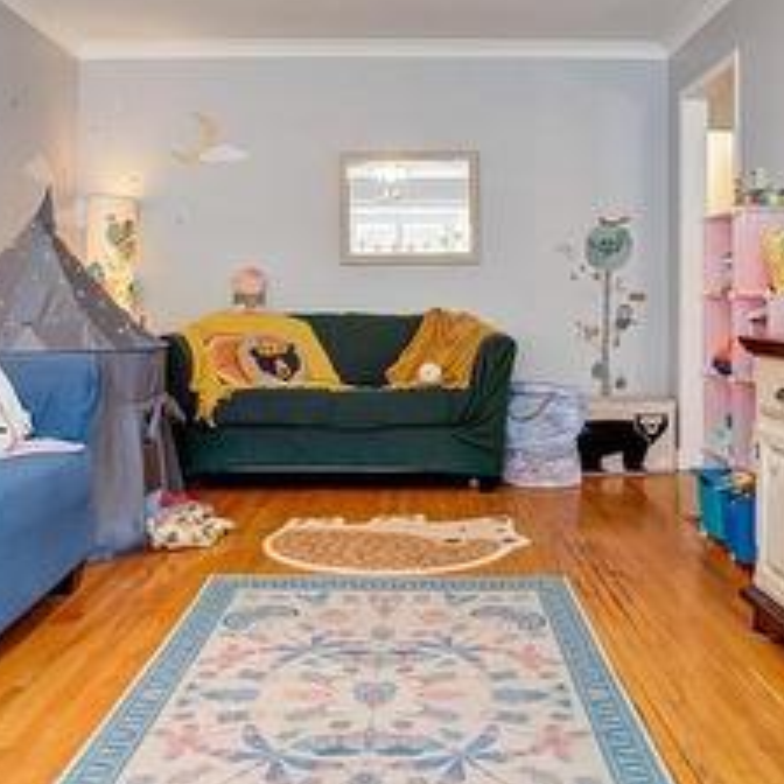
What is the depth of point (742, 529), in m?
3.05
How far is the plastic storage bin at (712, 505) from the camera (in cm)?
334.9
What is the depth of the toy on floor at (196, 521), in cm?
341.0
